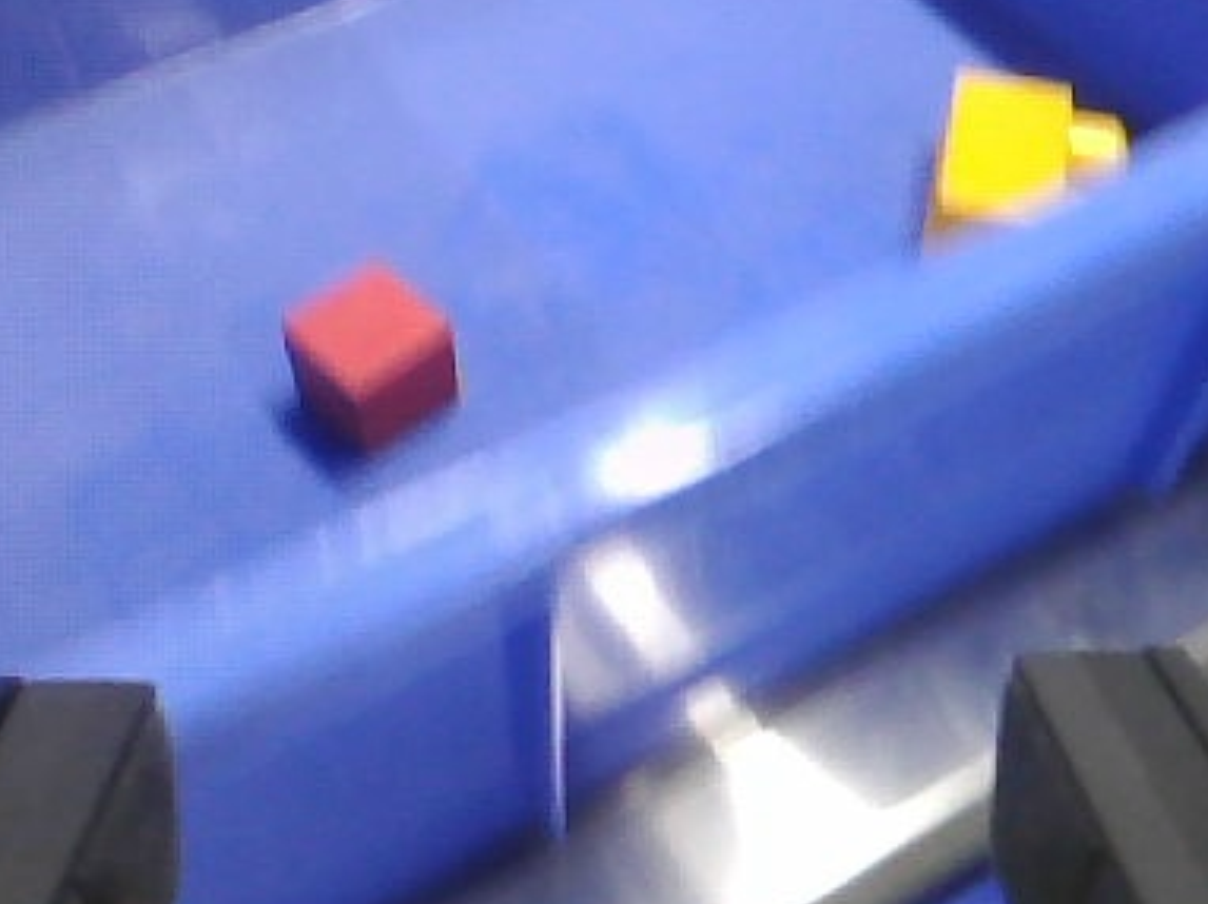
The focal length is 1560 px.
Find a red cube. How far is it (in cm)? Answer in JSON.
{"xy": [374, 352], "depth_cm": 42.5}
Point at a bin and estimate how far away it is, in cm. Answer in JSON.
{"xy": [653, 466], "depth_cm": 25.4}
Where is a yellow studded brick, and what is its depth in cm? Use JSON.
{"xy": [1016, 146], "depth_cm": 47.3}
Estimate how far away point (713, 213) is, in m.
0.499
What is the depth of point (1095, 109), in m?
0.530
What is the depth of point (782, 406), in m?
0.260
